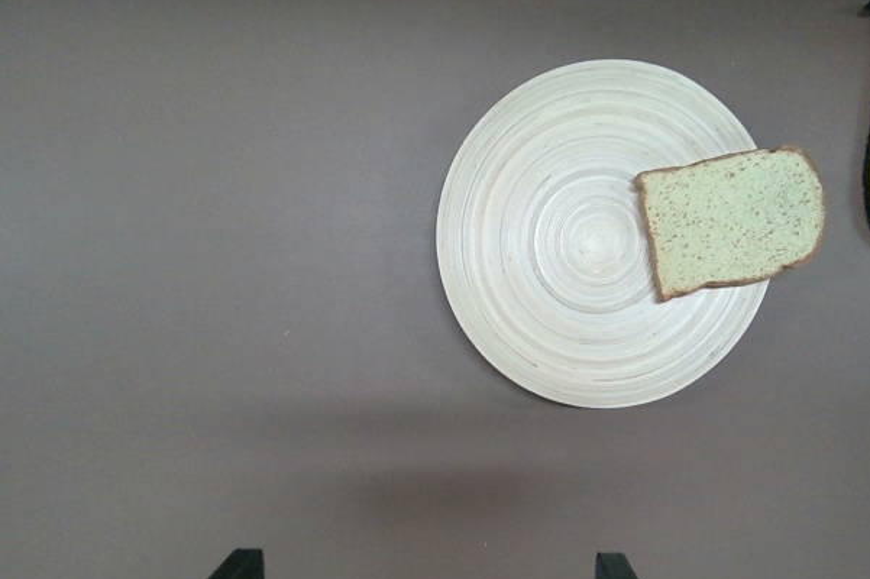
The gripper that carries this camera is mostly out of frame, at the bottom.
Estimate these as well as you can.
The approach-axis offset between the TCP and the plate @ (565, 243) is 37 centimeters.
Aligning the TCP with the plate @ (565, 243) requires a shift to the right.
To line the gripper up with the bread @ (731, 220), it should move 24 centimeters to the right and 15 centimeters up.
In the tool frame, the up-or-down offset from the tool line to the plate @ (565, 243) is 13 centimeters up.
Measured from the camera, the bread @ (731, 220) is 48 centimeters away.
